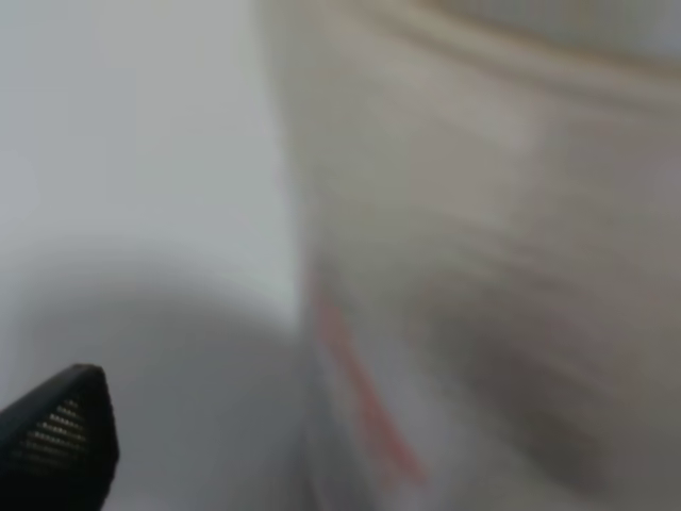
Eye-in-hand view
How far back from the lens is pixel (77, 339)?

14.6 centimeters

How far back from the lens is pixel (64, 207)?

16.8 centimeters

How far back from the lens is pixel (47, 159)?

18.2 centimeters

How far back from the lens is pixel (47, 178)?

17.6 centimeters

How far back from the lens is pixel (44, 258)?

15.8 centimeters

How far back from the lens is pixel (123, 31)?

22.9 centimeters

